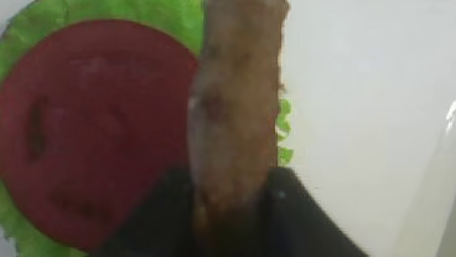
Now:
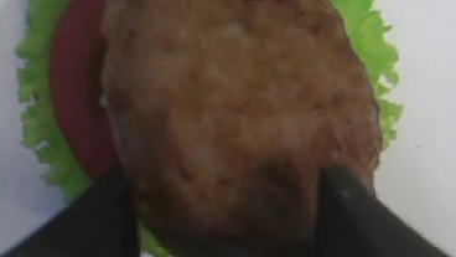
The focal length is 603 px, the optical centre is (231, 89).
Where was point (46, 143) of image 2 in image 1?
out of view
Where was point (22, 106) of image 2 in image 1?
out of view
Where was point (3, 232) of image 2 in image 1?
out of view
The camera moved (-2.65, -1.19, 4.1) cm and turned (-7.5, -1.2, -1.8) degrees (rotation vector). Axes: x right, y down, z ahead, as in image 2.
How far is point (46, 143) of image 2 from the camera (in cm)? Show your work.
In image 1: out of view, so can't triangulate
Depth by eye ≈ 17.2 cm
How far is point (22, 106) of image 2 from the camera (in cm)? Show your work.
In image 1: out of view, so can't triangulate
Depth by eye ≈ 19.0 cm
